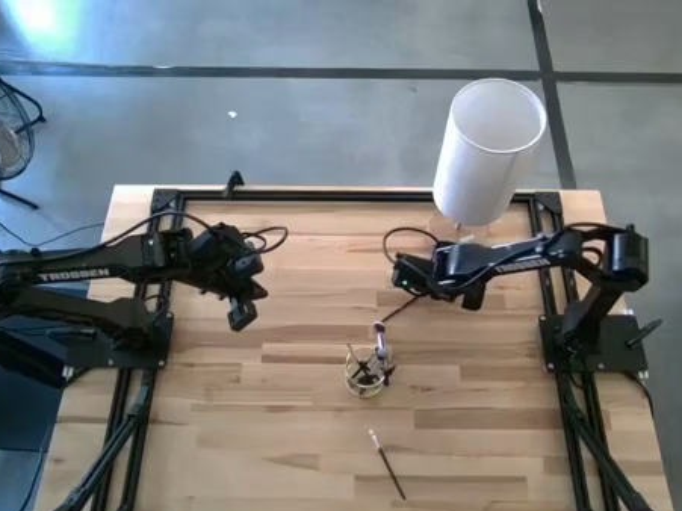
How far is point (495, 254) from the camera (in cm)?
78.4
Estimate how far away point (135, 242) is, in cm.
73.3
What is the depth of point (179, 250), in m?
0.76
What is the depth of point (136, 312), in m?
0.92
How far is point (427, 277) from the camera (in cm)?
87.6
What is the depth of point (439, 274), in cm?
85.9
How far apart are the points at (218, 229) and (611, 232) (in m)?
0.60
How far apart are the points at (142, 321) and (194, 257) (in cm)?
24.5
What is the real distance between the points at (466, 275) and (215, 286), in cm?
42.7
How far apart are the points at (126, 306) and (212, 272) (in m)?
0.21
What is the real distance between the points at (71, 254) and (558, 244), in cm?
71.6
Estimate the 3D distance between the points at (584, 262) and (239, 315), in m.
0.55
